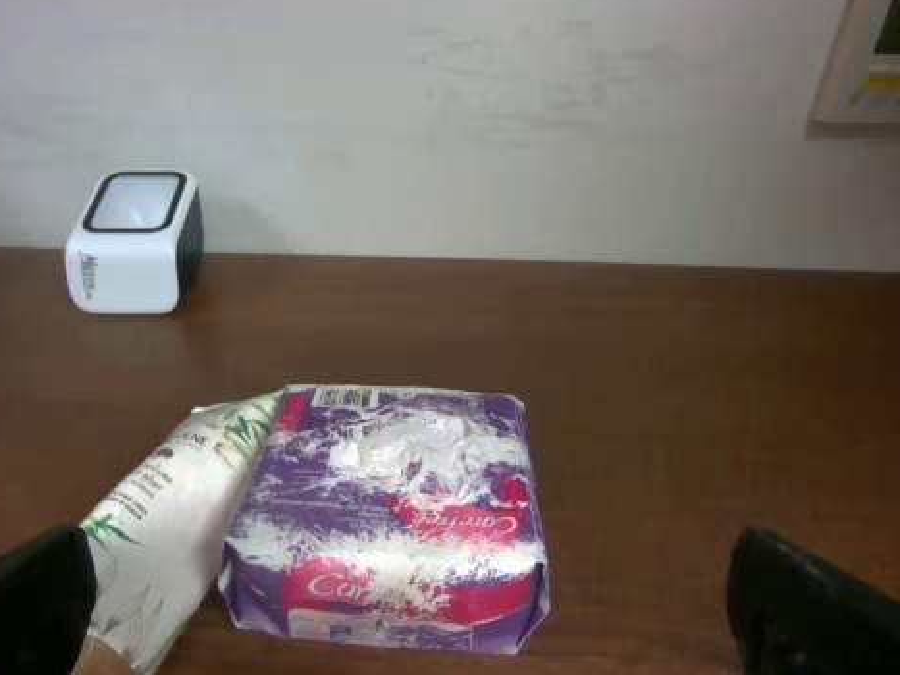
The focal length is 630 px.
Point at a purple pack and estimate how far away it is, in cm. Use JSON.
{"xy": [382, 548], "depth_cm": 24.1}
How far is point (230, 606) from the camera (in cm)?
26.6
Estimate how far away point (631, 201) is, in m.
0.594
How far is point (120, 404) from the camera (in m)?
0.414
